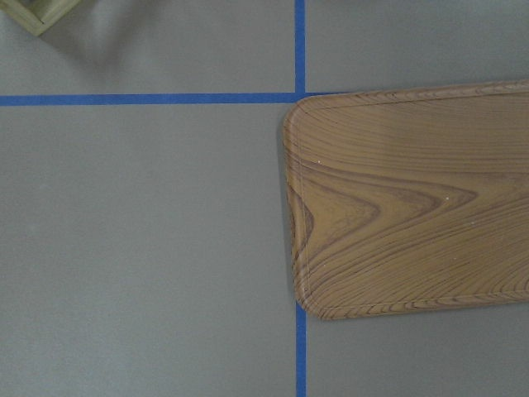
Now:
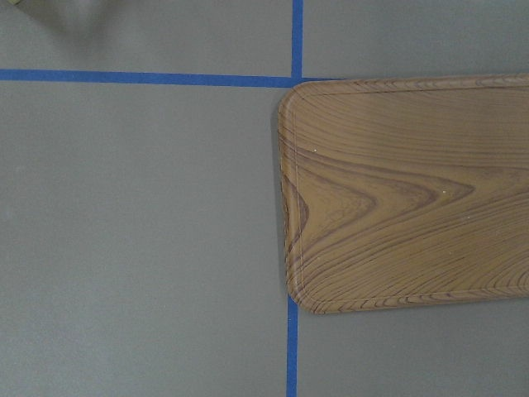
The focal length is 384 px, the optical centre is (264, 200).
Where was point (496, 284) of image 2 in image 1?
[503, 289]
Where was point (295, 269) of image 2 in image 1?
[302, 276]
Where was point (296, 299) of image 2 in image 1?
[303, 306]
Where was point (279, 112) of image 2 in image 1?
[284, 126]
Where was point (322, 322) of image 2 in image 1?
[331, 328]
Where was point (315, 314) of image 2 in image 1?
[323, 320]
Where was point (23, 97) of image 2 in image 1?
[46, 120]
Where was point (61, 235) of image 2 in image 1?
[81, 247]
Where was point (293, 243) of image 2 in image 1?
[299, 251]
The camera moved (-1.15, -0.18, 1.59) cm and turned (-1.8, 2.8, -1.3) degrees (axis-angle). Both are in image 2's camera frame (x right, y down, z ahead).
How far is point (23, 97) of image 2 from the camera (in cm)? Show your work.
In image 1: (46, 120)
Lens distortion: small
Corrected for the turn = (46, 120) rotated by (1.8, -2.8, 1.3) degrees = (21, 99)
Parallax in x = 21 - 23 = -2 px, too small to triangulate
Estimated depth ≈ 34.8 cm
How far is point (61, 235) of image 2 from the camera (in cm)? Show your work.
In image 1: (81, 247)
Lens distortion: small
Corrected for the turn = (81, 247) rotated by (1.8, -2.8, 1.3) degrees = (57, 231)
Parallax in x = 57 - 61 = -4 px, too small to triangulate
Estimated depth ≈ 35.5 cm
